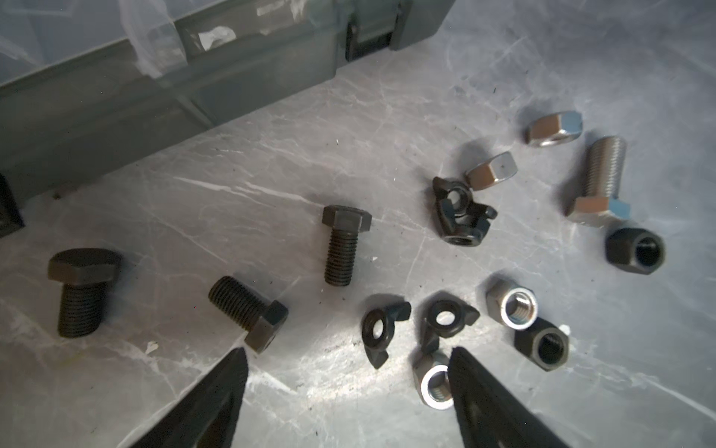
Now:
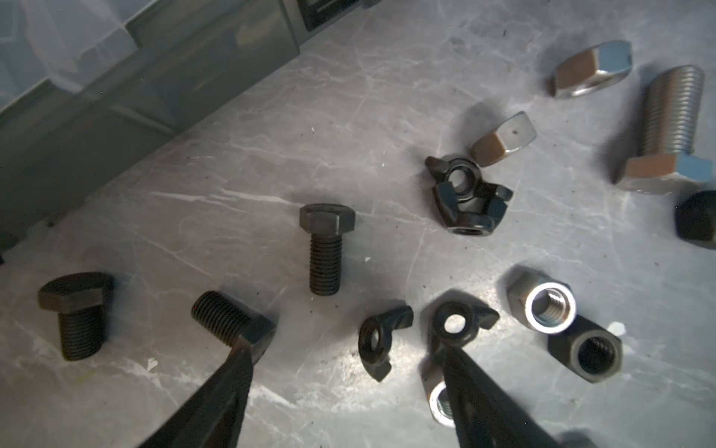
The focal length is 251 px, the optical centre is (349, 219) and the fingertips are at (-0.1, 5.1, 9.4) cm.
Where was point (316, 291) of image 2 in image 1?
[331, 281]
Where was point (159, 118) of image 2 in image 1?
[205, 111]
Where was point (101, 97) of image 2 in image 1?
[171, 86]
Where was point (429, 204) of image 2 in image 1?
[429, 216]
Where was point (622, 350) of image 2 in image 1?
[568, 345]
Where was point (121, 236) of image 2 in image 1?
[136, 215]
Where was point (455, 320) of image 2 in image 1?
[445, 316]
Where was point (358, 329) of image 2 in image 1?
[361, 320]
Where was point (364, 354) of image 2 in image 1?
[368, 341]
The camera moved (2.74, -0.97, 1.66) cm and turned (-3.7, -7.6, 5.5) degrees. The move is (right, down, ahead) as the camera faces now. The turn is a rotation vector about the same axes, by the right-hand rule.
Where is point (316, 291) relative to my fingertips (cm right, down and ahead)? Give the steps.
Match in image 1: (331, 281)
Lens distortion: small
Corrected for the turn = (331, 281) rotated by (3.7, 7.6, -5.5) degrees = (370, 264)
Disparity in x = 370 - 316 = 54 px
Pixels from centre = 370 - 349 = 21 px
Depth = (focal length · move right - pixels from centre · move ahead) / disparity = (251 · 2.74 - 21 · 1.66) / 54 = (687.74 - 34.86) / 54 = 652.88 / 54 = 12.1 cm
Right of the camera ≈ -1.6 cm
Down from the camera ≈ 3.2 cm
From the fingertips = (right, down, depth) - fingertips = (-1.6, 3.2, 12.1) - (-0.1, 5.1, 9.4) = (-1.5, -1.9, 2.7) cm
Would closing now pinch that exact spot? no
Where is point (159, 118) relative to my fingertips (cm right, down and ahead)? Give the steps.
Match in image 1: (205, 111)
Lens distortion: small
Corrected for the turn = (205, 111) rotated by (3.7, 7.6, -5.5) degrees = (233, 112)
Disparity in x = 233 - 159 = 74 px
Pixels from centre = 233 - 349 = -116 px
Depth = (focal length · move right - pixels from centre · move ahead) / disparity = (251 · 2.74 - (-116) · 1.66) / 74 = (687.74 - (-192.56)) / 74 = 880.3 / 74 = 11.9 cm
Right of the camera ≈ -9.0 cm
Down from the camera ≈ -4.5 cm
From the fingertips = (right, down, depth) - fingertips = (-9.0, -4.5, 11.9) - (-0.1, 5.1, 9.4) = (-8.9, -9.6, 2.5) cm
Would closing now pinch that exact spot? no
